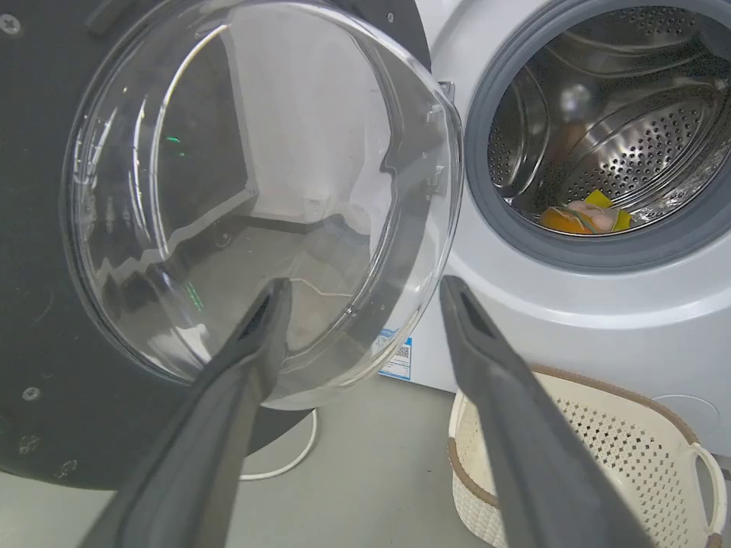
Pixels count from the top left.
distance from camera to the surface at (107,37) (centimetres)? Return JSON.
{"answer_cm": 17.3}
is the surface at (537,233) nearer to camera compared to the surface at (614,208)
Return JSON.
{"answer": true}
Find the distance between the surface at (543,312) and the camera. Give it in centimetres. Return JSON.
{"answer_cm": 54.7}
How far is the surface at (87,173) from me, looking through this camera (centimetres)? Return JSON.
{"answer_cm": 18.5}
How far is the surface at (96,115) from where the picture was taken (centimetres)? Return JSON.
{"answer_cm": 18.0}
